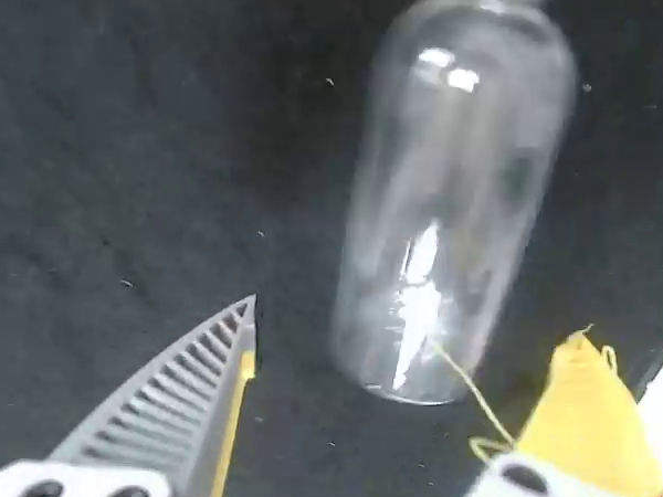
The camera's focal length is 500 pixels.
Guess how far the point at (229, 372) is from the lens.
10.6 centimeters
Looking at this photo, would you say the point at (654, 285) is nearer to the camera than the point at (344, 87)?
no
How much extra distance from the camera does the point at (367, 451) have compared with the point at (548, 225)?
4.1 centimeters
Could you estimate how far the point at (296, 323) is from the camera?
17.4 centimeters
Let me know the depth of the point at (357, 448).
20.1 centimeters
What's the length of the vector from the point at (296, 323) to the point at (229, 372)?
6.8 centimeters
